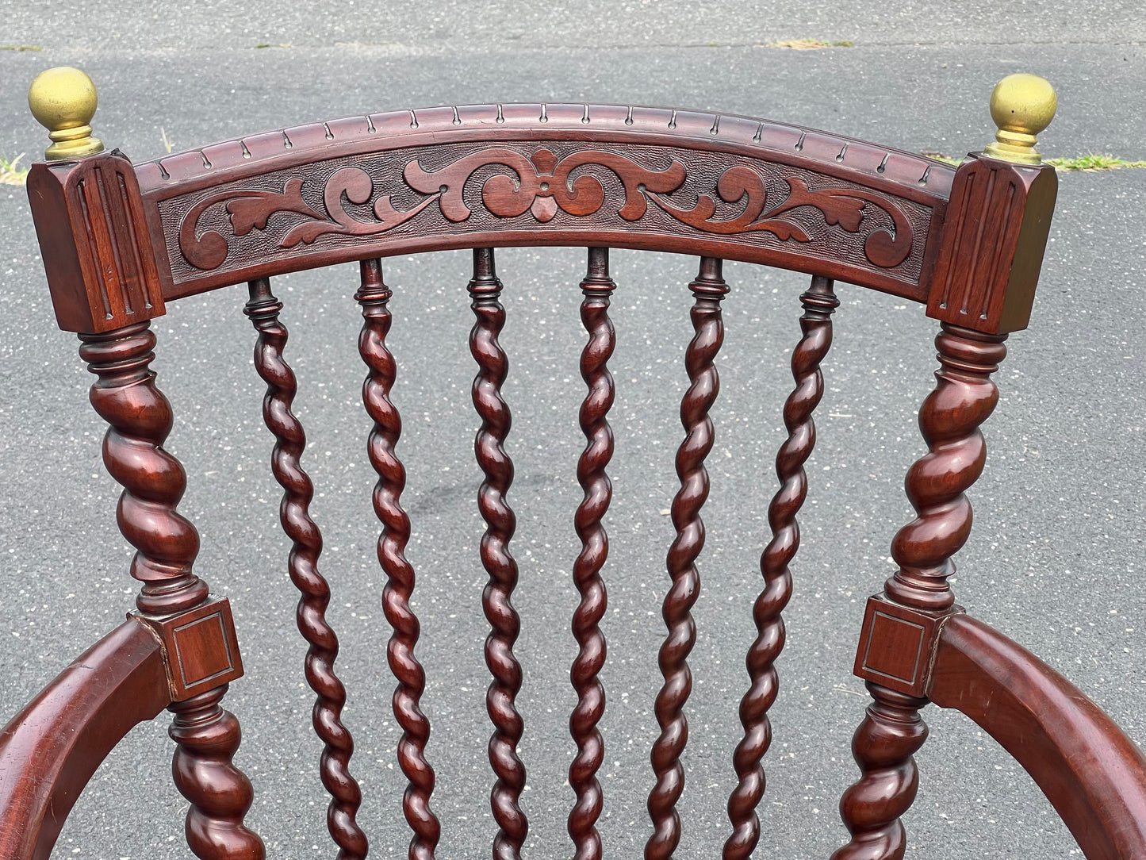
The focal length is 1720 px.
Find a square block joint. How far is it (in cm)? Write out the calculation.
Location: (198, 648)
Edge pixels: (195, 608), (202, 692)
Apparent size = √((202 - 195)² + (692 - 608)²) = 84 px
Real size ≈ 5.6 cm
Distance from the camera = focal length · real size / apparent size = 1720 · 5.6 / 84 = 114.7 cm
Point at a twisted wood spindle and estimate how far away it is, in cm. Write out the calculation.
Location: (143, 469)
Edge pixels: (113, 332), (175, 612)
Apparent size = √((175 - 113)² + (612 - 332)²) = 287 px
Real size ≈ 18.7 cm
Distance from the camera = focal length · real size / apparent size = 1720 · 18.7 / 287 = 112.1 cm
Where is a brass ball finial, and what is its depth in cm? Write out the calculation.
Location: (66, 111)
Edge pixels: (54, 69), (77, 157)
Apparent size = √((77 - 54)² + (157 - 69)²) = 91 px
Real size ≈ 5.5 cm
Distance from the camera = focal length · real size / apparent size = 1720 · 5.5 / 91 = 104.0 cm
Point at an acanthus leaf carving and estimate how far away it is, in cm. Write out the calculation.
Location: (546, 204)
Edge pixels: (185, 216), (895, 204)
Apparent size = √((895 - 185)² + (216 - 204)²) = 710 px
Real size ≈ 46.6 cm
Distance from the camera = focal length · real size / apparent size = 1720 · 46.6 / 710 = 112.9 cm
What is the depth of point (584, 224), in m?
1.145
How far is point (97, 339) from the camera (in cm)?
108.9
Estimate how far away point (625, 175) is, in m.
1.131
